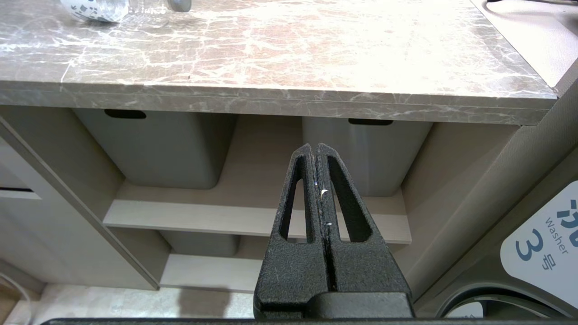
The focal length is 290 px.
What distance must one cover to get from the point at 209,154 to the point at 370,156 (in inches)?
13.65

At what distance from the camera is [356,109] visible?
0.318m

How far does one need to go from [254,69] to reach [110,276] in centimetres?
89.8

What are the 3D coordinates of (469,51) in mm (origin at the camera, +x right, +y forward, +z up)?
(225, 356, 138)

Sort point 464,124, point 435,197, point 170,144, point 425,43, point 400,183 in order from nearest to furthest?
1. point 425,43
2. point 464,124
3. point 435,197
4. point 170,144
5. point 400,183

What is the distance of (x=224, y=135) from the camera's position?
0.762m

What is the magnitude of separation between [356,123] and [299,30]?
0.197 meters

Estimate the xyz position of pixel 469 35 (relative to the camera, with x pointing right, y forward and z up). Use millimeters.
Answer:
(244, 386, 171)

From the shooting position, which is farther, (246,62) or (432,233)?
(432,233)

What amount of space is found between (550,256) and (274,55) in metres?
0.356

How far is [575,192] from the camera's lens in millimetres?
257

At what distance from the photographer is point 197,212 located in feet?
2.264

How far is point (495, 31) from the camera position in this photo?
1.287 feet

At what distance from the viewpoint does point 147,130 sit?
1.851ft

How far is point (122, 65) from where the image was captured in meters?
0.340

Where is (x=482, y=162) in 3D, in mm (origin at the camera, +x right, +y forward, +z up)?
(268, 396, 1)

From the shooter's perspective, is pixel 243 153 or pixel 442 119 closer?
pixel 442 119

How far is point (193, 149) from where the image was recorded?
23.96 inches

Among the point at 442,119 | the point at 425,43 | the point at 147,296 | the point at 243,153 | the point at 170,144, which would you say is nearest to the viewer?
the point at 442,119

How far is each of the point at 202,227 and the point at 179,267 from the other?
442mm

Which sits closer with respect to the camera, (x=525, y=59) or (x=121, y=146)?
(x=525, y=59)

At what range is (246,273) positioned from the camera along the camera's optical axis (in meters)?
0.998

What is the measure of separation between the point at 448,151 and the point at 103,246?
809mm
